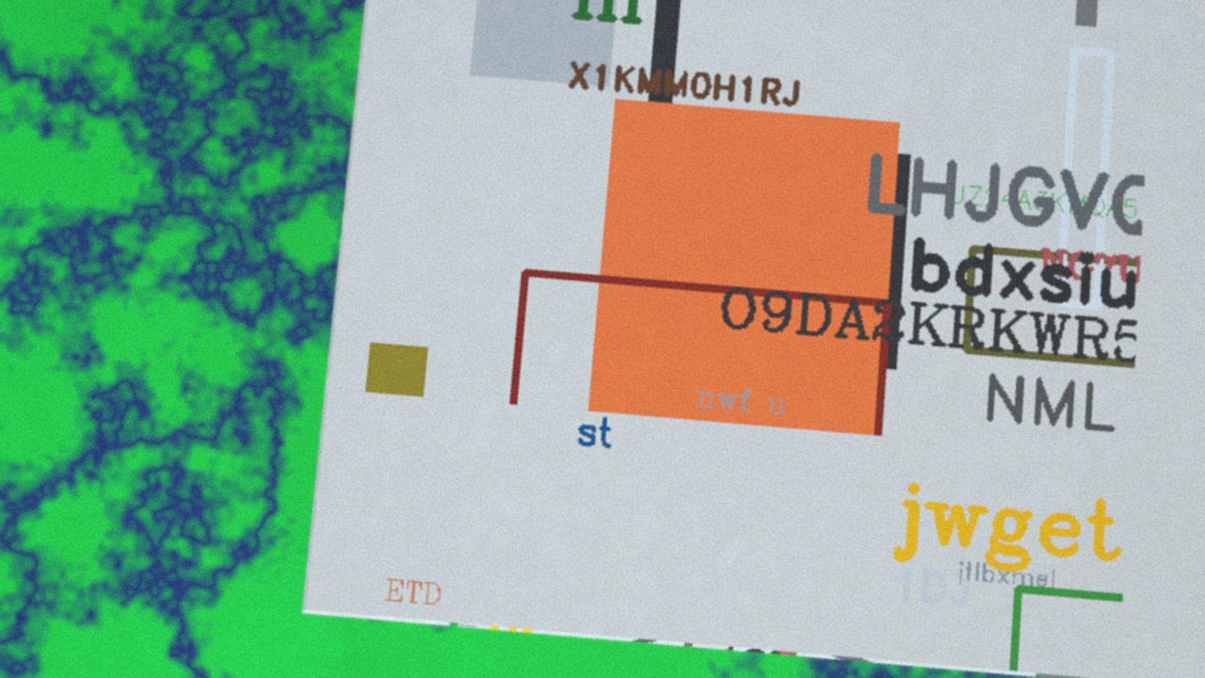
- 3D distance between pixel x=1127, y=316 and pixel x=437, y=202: 15 cm.
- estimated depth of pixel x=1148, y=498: 34 cm.
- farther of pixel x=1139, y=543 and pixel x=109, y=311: Pixel x=109, y=311.
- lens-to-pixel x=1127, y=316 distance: 34 cm.
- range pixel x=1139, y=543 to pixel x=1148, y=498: 1 cm.
